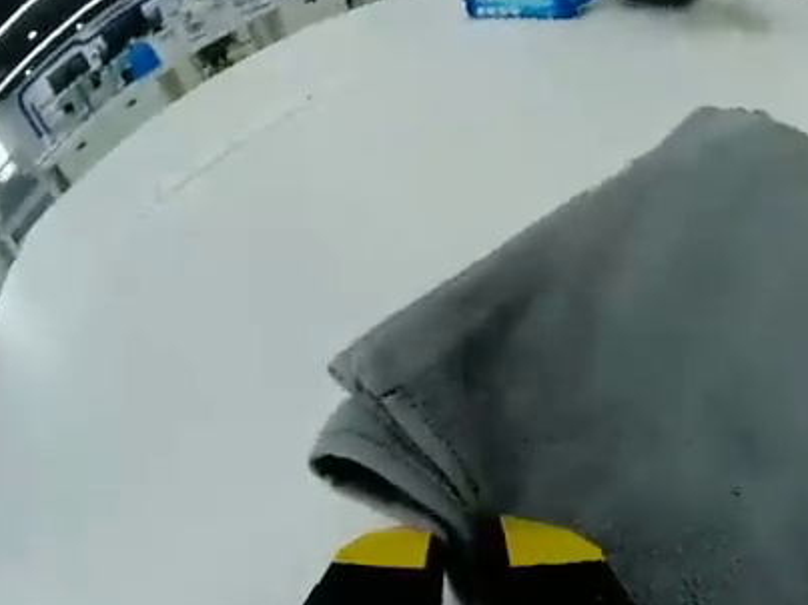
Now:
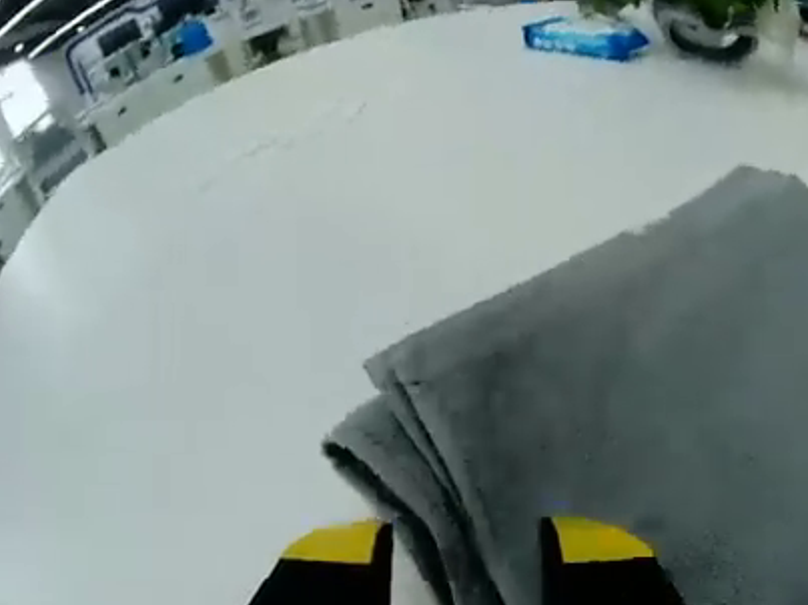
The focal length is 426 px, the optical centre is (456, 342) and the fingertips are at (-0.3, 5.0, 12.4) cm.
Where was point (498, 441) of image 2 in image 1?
[479, 436]
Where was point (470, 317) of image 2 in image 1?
[432, 301]
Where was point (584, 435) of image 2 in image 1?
[567, 418]
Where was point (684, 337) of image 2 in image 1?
[662, 297]
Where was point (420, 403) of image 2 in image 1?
[393, 404]
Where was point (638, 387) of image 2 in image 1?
[619, 358]
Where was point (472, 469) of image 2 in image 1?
[463, 466]
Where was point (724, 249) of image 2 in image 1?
[692, 195]
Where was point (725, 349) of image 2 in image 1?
[709, 303]
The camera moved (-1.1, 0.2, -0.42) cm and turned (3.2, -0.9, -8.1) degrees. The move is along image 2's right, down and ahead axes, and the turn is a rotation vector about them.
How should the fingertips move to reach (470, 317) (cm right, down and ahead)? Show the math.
In image 1: (432, 301)
Lens distortion: small
Corrected for the turn = (432, 301) rotated by (-3.2, 0.9, 8.1) degrees = (443, 322)
Disparity in x = 443 − 470 = -27 px
Pixels from centre = 443 − 456 = -13 px
Depth = (focal length × move right − pixels from centre × move ahead) ÷ disparity = (426 × (-1.1) − (-13) × (-0.42)) ÷ (-27) = (-468.6 − 5.46) ÷ (-27) = -474.06 ÷ (-27) = 17.6 cm
Right of the camera = (x − centre x) × depth ÷ focal length = (470 − 456) × 17.6 ÷ 426 = 0.6 cm
Down from the camera = (y − centre y) × depth ÷ focal length = (317 − 342) × 17.6 ÷ 426 = -1.0 cm
Offset = (right, down, depth) − fingertips = (0.6, -1.0, 17.6) − (-0.3, 5.0, 12.4) = (0.9, -6.0, 5.2) cm
Between the fingers? no
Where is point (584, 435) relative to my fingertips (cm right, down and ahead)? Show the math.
In image 1: (567, 418)
Lens distortion: too large to triangulate
Estimated depth ≈ 14.1 cm
Right of the camera ≈ 4.4 cm
Down from the camera ≈ 3.3 cm
Offset = (right, down, depth) − fingertips = (4.4, 3.3, 14.1) − (-0.3, 5.0, 12.4) = (4.7, -1.7, 1.7) cm
Between the fingers? no
